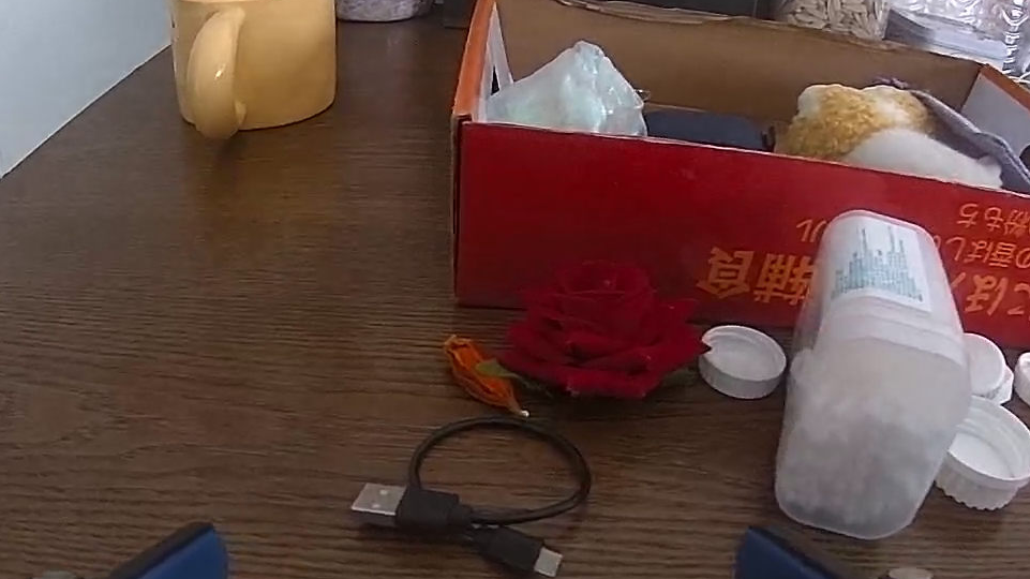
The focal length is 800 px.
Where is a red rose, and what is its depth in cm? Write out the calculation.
Location: (592, 335)
Opposite edges: (523, 301), (692, 361)
Size in pixels = √((692 - 523)² + (361 - 301)²) = 179 px
Actual size ≈ 5.4 cm
Distance = focal length · actual size / size in pixels = 800 · 5.4 / 179 = 24.1 cm
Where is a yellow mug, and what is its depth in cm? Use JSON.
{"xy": [252, 34], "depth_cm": 38.1}
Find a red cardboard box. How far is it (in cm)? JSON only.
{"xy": [729, 228], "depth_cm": 25.7}
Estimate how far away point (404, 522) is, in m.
0.196
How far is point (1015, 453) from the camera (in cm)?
21.3
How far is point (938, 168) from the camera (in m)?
0.286
